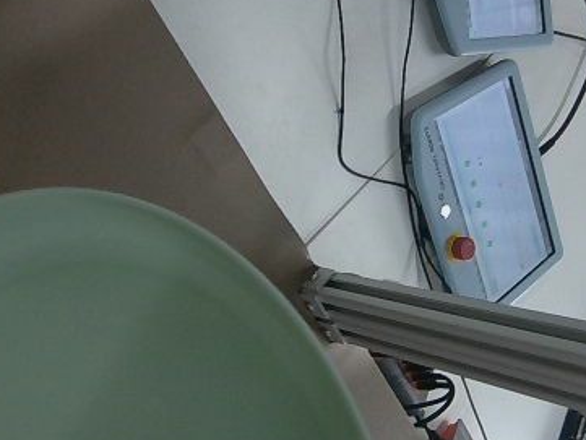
Out of the surface at (288, 86) and the surface at (31, 28), the one further from the camera is the surface at (288, 86).
Comparing the surface at (442, 332) with the surface at (429, 148), the object at greater depth is the surface at (429, 148).
Comparing the surface at (572, 15) and the surface at (301, 192), the smaller distance from the camera belongs to the surface at (301, 192).
The distance from the camera to the surface at (531, 103) is 104 centimeters.
